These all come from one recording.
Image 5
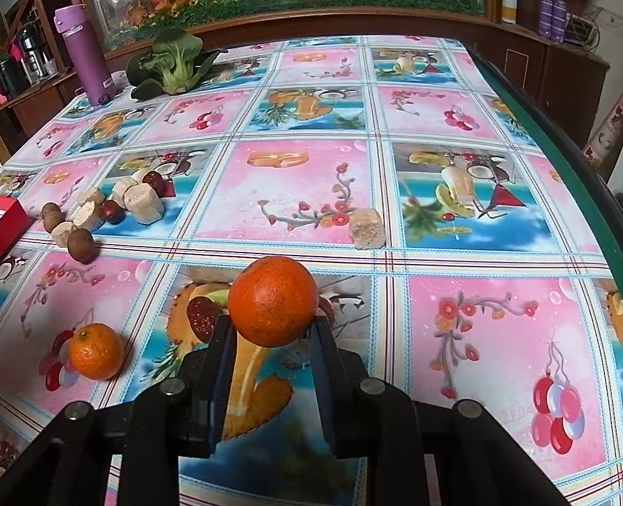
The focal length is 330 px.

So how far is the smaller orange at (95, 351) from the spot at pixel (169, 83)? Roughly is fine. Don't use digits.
Four hundred seventeen millimetres
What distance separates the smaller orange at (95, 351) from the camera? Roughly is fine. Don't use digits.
One hundred thirty-four millimetres
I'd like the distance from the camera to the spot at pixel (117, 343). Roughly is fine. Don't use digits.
One hundred forty-seven millimetres
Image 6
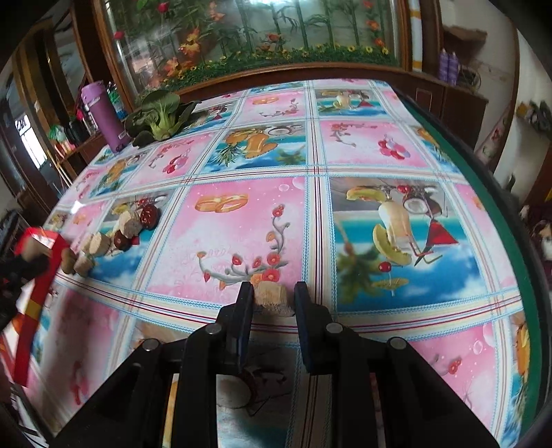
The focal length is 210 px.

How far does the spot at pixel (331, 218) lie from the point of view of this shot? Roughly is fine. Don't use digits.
One hundred sixty-two millimetres
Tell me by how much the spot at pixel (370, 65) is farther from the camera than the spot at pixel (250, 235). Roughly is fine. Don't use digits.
Six hundred thirty-seven millimetres
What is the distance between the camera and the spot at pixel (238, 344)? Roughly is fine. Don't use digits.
Seventy-two millimetres
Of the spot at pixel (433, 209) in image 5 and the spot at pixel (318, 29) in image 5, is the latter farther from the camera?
Yes
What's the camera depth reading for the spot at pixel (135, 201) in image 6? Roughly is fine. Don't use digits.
Two hundred thirty-one millimetres
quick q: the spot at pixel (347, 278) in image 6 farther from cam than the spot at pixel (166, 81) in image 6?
No
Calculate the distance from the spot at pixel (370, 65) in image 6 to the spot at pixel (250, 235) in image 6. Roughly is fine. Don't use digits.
One thousand two hundred forty-four millimetres
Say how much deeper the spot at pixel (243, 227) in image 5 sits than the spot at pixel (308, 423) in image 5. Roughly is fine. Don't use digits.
Eighty-eight millimetres
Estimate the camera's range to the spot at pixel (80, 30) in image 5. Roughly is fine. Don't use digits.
Three hundred sixty-seven millimetres
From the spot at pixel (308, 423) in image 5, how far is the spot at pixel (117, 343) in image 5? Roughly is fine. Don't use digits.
One hundred seven millimetres
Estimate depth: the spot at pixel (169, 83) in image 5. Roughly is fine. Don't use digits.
Four hundred three millimetres
